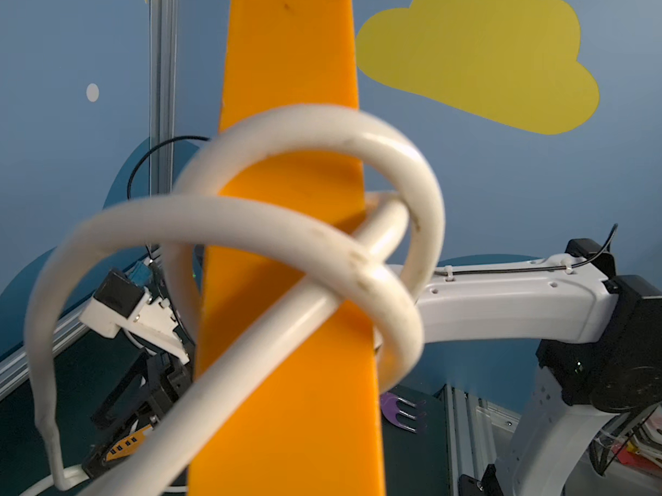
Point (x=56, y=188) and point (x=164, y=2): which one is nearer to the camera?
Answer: point (x=56, y=188)
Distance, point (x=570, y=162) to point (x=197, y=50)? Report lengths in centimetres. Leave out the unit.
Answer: 62.3
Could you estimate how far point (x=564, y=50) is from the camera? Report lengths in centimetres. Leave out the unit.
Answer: 57.6
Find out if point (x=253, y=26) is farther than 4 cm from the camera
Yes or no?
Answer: Yes
